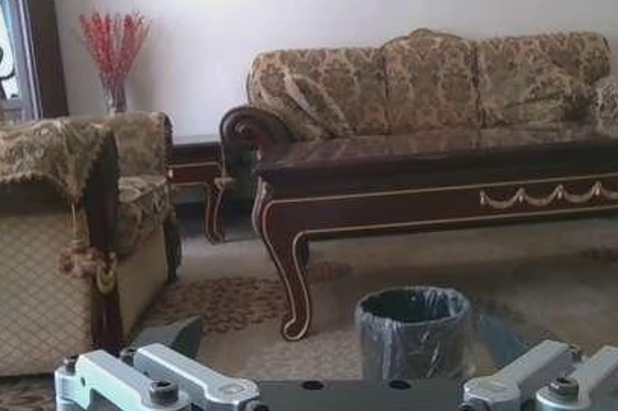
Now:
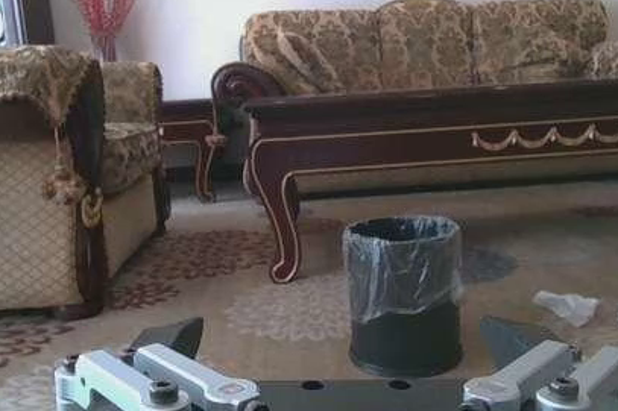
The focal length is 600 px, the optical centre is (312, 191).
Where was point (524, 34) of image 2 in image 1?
[528, 70]
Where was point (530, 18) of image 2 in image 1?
[534, 54]
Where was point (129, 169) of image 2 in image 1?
[142, 228]
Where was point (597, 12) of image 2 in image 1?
[600, 47]
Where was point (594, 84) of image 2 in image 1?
[598, 141]
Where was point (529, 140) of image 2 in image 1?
[536, 198]
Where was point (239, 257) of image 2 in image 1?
[250, 309]
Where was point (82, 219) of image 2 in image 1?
[98, 285]
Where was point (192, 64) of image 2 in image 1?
[200, 101]
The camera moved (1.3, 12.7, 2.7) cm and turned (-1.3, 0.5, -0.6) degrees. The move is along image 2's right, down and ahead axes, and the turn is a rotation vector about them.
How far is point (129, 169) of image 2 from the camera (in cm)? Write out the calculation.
Match in image 1: (142, 228)
Lens distortion: small
Without the rotation = (142, 228) rotated by (1.3, -0.5, 0.6) degrees = (136, 213)
Disparity in y = 213 − 169 = 44 px
Pixels from centre = 213 − 191 = 22 px
Depth = (focal length × move down − pixels from centre × move ahead) / disparity = (600 × 12.7 − 22 × 2.7) / 44 = (7620 − 59.4) / 44 = 7560.6 / 44 = 171.8 cm
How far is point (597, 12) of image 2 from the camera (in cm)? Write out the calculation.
Match in image 1: (600, 47)
Lens distortion: small
Without the rotation = (600, 47) rotated by (1.3, -0.5, 0.6) degrees = (597, 36)
Disparity in y = 36 − 12 = 24 px
Pixels from centre = 36 − 191 = -155 px
Depth = (focal length × move down − pixels from centre × move ahead) / disparity = (600 × 12.7 − (-155) × 2.7) / 24 = (7620 − (-418.5)) / 24 = 8038.5 / 24 = 334.9 cm
